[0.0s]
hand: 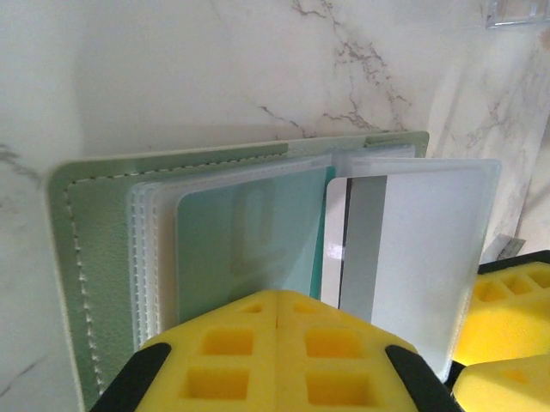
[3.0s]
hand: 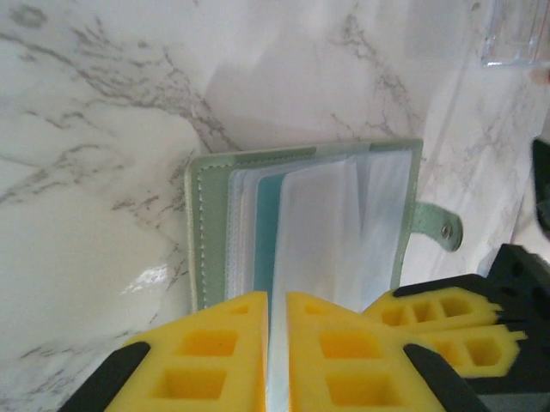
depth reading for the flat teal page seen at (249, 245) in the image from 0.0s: 8 centimetres
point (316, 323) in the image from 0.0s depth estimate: 7 centimetres
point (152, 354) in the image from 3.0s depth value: 6 centimetres
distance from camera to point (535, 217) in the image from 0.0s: 58 centimetres
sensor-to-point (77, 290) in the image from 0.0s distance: 6 centimetres
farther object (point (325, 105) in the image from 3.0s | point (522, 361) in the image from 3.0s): Point (325, 105) in the image from 3.0s
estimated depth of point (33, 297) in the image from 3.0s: 8 centimetres
